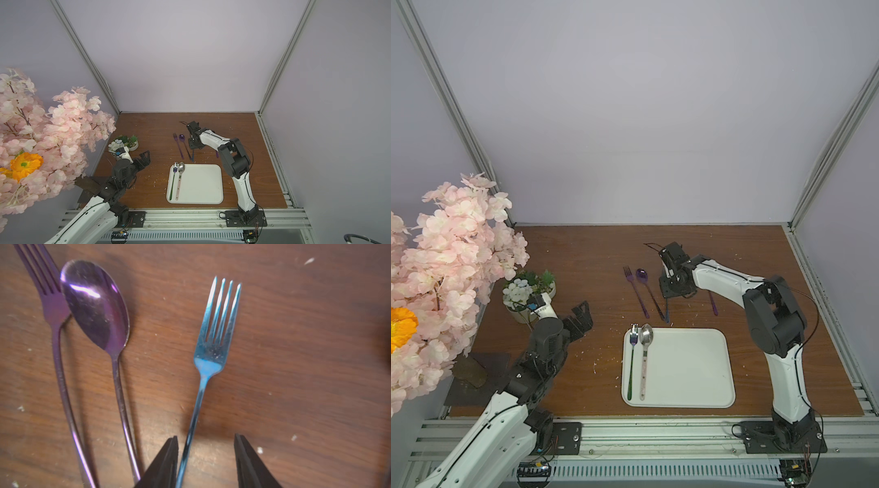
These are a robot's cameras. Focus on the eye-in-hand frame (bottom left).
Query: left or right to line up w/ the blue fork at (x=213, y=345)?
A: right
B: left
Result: A
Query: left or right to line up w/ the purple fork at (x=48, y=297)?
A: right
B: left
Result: B
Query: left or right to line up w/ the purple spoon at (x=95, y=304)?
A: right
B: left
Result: B
